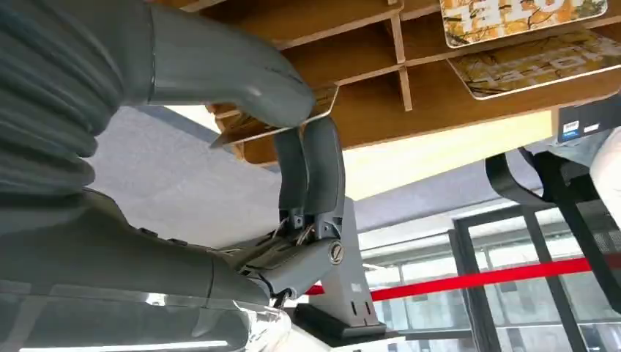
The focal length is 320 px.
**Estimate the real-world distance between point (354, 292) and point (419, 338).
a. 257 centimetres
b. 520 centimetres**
a

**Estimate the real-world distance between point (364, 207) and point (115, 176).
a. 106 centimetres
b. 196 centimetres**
b

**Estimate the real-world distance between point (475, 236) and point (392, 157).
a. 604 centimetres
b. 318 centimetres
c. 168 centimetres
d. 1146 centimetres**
b

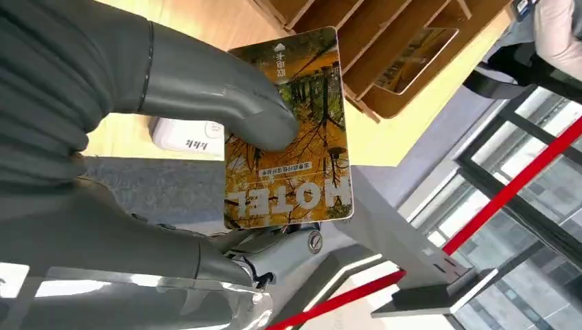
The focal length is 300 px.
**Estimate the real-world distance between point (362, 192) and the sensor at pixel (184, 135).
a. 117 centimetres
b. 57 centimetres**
a

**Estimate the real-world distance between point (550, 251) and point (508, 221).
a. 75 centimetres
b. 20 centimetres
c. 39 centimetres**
c

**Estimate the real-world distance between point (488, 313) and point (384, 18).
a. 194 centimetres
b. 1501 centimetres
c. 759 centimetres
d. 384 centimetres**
d

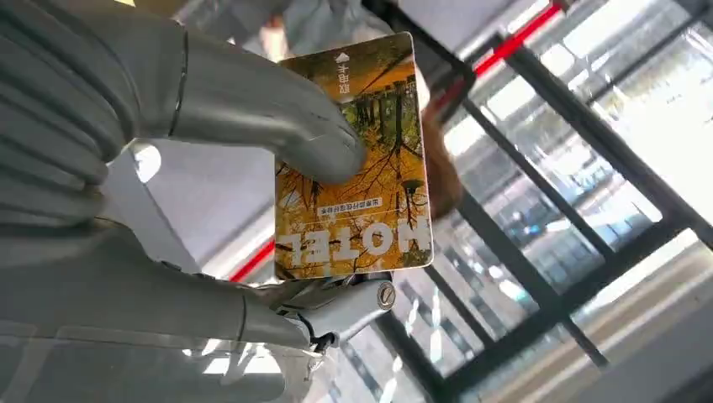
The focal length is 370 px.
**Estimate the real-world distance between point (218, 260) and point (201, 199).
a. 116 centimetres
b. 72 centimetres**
a

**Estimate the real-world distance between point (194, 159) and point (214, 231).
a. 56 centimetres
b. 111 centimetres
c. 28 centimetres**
b

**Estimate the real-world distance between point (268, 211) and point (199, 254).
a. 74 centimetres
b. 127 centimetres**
a

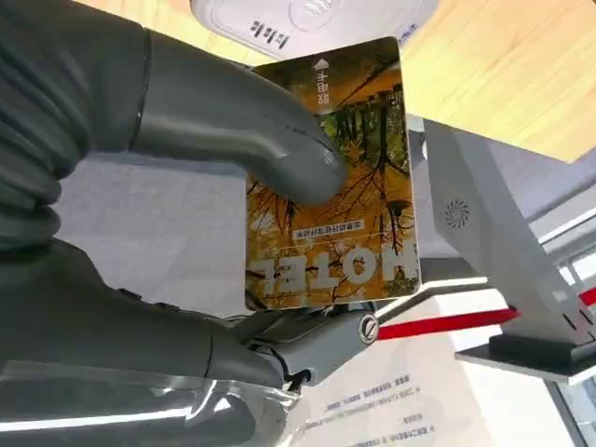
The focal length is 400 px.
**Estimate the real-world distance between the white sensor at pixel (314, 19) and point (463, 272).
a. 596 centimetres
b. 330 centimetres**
b

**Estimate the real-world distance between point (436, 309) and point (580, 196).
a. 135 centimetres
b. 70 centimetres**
a

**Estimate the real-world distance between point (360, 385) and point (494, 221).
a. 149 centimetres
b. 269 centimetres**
b

